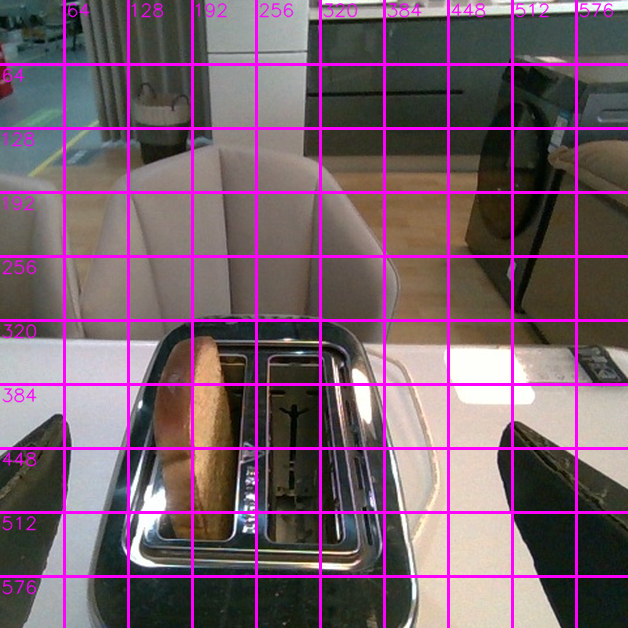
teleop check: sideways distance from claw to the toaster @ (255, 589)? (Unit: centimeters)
Left 0.2 centimeters.
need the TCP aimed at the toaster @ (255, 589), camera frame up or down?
Down.
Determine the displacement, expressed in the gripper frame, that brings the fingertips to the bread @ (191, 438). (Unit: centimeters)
Left 3.2 centimeters, down 10.6 centimeters and forward 11.3 centimeters.
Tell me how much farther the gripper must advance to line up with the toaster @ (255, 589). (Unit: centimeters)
5.6 centimeters.
